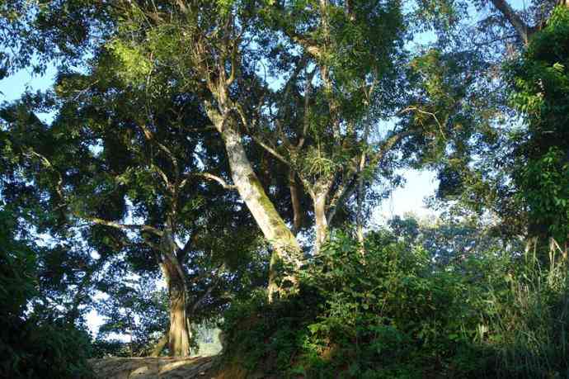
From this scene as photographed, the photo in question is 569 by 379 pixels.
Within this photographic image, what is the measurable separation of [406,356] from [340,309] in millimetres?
935

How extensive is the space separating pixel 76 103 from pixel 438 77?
877 cm

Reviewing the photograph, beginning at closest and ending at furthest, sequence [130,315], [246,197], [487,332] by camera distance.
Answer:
[487,332] < [246,197] < [130,315]

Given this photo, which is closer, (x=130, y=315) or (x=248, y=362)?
(x=248, y=362)

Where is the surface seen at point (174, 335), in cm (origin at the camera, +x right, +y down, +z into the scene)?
(-289, 383, 1327)

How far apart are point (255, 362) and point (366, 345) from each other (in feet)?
4.86

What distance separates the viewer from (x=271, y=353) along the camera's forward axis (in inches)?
252

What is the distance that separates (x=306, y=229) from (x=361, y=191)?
6.47 m

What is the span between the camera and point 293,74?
43.3ft

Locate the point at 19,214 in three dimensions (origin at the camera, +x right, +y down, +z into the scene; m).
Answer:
(-2.50, 0.23, 4.76)

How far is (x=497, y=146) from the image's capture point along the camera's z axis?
12.4m

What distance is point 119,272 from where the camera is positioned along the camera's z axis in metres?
17.4

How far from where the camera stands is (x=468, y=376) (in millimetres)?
4980

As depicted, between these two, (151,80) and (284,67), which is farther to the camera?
(284,67)

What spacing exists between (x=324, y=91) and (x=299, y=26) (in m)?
1.70

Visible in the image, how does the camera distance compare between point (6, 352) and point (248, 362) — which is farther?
point (248, 362)

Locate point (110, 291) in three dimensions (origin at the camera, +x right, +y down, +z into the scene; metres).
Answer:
(-5.91, 3.47, 17.14)

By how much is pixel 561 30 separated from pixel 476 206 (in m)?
4.64

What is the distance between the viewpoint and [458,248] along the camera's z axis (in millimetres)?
26828

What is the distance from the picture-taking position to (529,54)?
9883 mm

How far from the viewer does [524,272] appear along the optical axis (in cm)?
571

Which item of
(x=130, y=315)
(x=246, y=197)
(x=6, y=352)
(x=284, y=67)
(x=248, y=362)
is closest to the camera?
(x=6, y=352)

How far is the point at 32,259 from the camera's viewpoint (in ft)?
12.6
